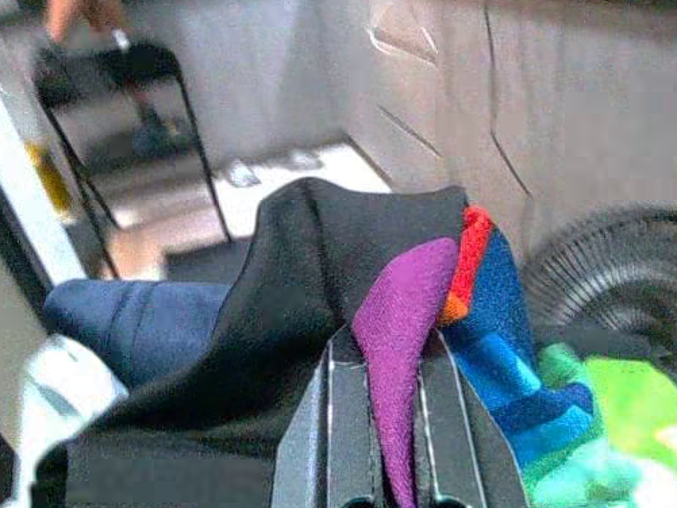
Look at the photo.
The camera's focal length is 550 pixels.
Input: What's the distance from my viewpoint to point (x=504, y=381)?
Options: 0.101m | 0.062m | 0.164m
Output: 0.101m
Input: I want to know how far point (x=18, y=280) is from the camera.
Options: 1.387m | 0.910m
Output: 0.910m
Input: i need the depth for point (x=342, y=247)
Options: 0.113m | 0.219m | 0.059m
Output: 0.113m
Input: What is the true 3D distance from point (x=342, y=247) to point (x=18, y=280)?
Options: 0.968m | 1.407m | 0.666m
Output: 0.968m
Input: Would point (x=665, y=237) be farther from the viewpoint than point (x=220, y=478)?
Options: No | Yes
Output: Yes
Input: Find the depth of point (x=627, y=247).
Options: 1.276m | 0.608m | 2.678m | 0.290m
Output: 0.608m
